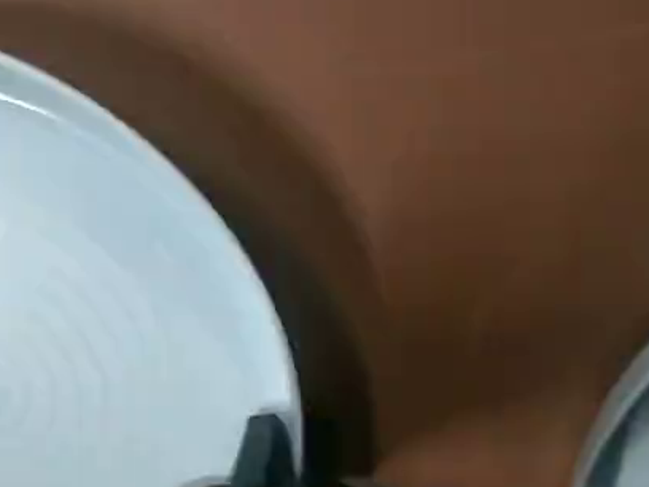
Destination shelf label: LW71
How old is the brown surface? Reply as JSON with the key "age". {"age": "can't tell from the photo"}
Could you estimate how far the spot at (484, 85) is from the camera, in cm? roughly 13.1 centimeters
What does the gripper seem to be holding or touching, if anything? The rim of the white plate
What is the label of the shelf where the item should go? The destination shelf label is LW71.
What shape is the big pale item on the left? Round, with a curved edge
